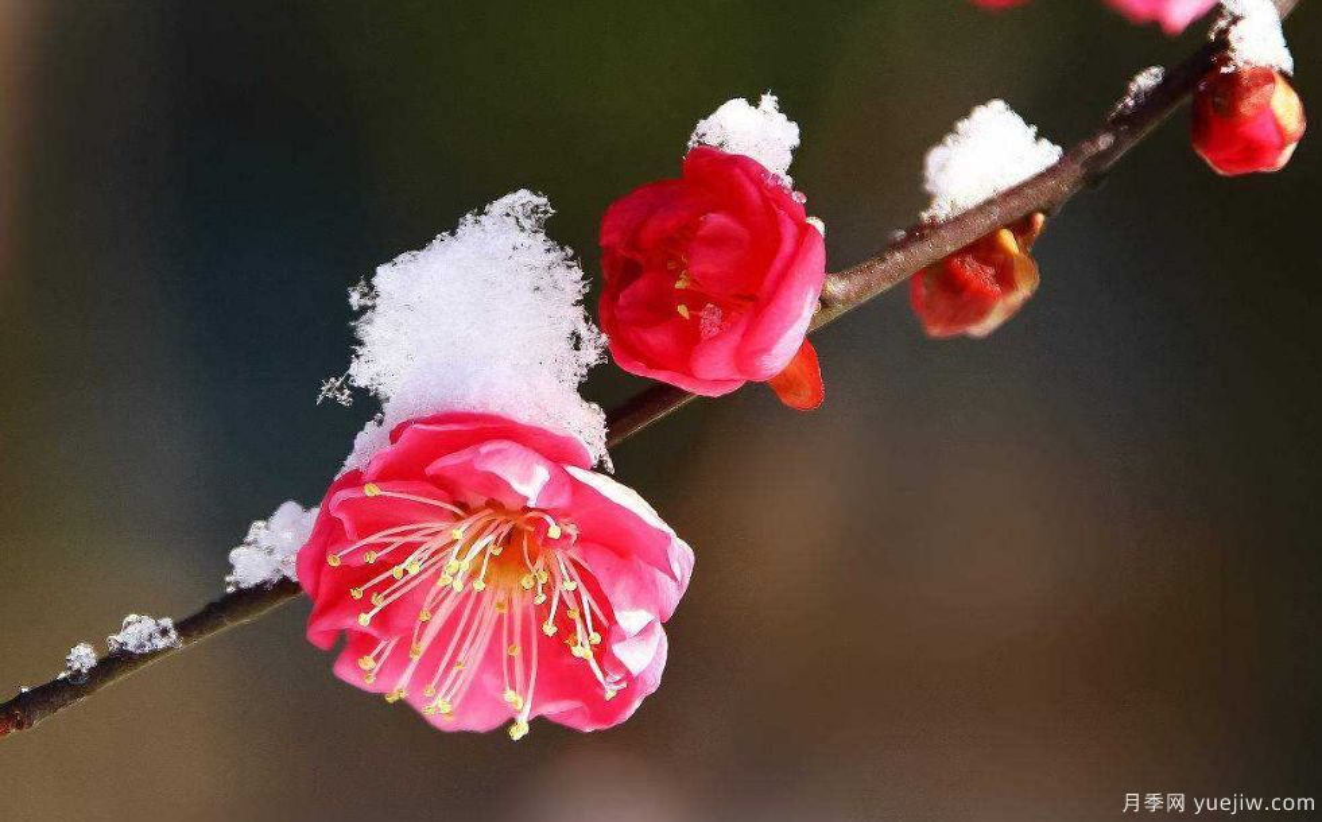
Planning a pinch grasp: is the flower center seen at <477, 601> narrower than the 0.8 centimetres finger gap? Yes or no?

No

How broad is the snow-covered flower seen at <488, 499>? Roughly is fine. Say it as you would aloud.

Two centimetres

How long is the snow-covered flower seen at <488, 499> in actual size? Roughly is fine. Say it as you would aloud.

Three centimetres

Distance of the snow-covered flower seen at <488, 499> relative to the snow on branch seen at <983, 159>? Roughly is fine. Say it as you would aloud.

Four centimetres

